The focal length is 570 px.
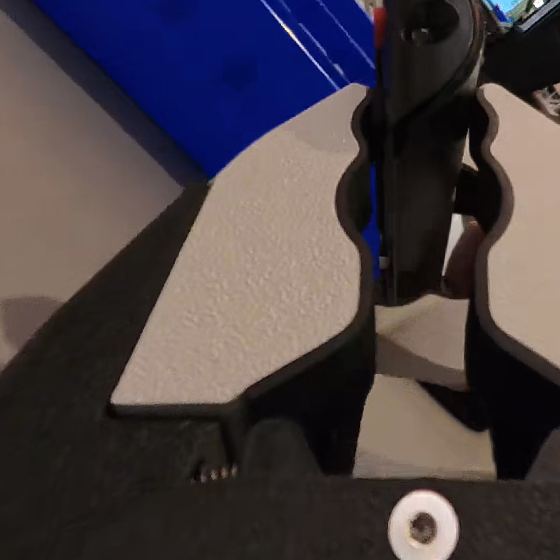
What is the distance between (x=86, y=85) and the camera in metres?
0.33

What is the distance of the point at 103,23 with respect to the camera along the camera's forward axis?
0.32 metres

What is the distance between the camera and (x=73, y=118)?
0.31 m

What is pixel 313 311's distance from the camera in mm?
78

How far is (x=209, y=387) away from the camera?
0.241 ft

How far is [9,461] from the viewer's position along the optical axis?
7.2 cm

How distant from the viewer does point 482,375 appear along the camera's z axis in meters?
0.07
